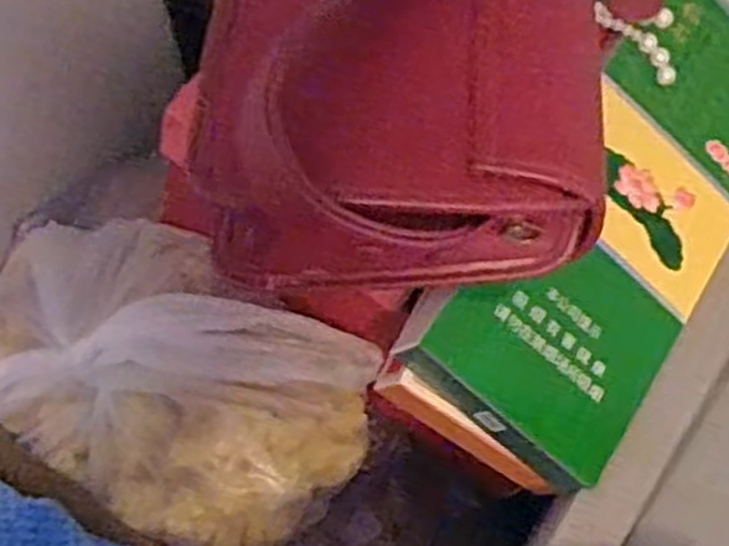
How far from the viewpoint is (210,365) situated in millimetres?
542

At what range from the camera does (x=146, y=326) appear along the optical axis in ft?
1.79

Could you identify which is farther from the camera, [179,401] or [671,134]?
[179,401]

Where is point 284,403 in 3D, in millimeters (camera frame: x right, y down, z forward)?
(-47, 77, 549)

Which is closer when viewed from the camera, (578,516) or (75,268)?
(578,516)

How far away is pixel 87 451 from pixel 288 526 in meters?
0.13

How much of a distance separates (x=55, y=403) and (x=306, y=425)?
6.08 inches

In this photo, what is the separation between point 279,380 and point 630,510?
21.6 cm

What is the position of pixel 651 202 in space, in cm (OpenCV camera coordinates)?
(14.6, -3.5, 47.9)

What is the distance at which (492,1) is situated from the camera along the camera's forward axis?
1.449 feet

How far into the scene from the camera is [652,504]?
0.45m

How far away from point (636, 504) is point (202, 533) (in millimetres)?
254

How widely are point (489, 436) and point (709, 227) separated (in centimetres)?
16.1

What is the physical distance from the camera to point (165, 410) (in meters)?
0.55

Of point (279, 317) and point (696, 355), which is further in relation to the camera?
point (279, 317)

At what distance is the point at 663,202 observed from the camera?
18.98 inches

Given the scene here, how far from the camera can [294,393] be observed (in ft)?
1.81

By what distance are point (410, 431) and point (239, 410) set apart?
13.3 cm

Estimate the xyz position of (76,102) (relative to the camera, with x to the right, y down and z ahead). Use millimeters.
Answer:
(-213, -125, 716)

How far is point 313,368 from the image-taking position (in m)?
0.55

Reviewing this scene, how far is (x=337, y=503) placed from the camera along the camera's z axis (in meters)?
0.61

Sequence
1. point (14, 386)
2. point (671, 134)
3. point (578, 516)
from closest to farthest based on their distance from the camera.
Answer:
point (578, 516) → point (671, 134) → point (14, 386)

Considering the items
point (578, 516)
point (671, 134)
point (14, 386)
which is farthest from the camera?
point (14, 386)
